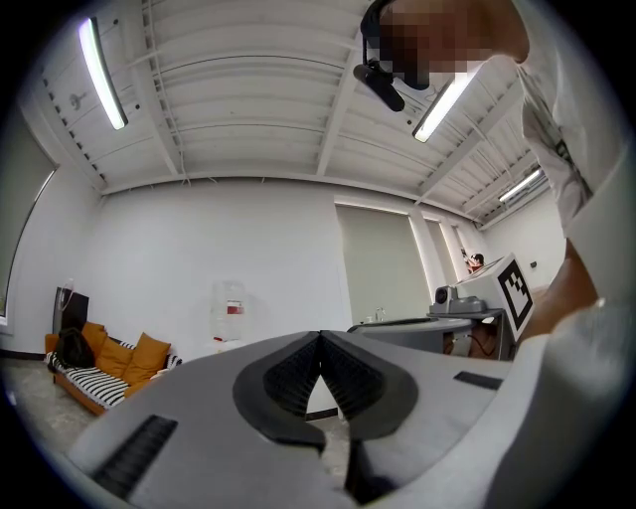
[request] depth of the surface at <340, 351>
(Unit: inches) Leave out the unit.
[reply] 3.3
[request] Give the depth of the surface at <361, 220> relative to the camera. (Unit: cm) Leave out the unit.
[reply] 219.1
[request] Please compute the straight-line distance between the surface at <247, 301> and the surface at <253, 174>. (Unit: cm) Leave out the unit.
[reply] 156.0
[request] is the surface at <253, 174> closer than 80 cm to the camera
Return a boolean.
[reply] False
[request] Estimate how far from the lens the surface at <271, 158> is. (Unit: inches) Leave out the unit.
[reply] 68.6
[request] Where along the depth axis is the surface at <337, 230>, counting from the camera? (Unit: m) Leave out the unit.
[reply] 1.855
